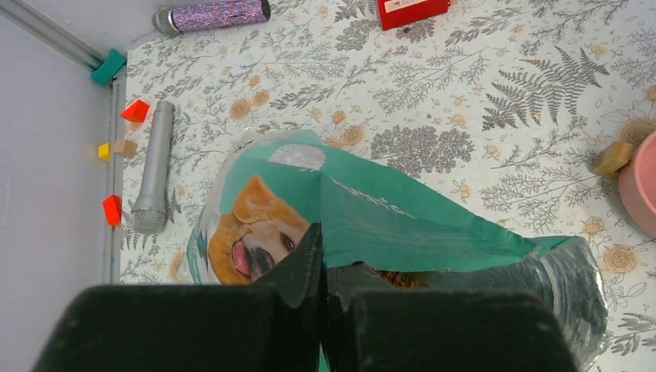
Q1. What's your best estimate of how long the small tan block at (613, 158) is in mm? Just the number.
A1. 42

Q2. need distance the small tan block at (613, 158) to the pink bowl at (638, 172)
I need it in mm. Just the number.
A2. 25

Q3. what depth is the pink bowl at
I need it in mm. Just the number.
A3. 313

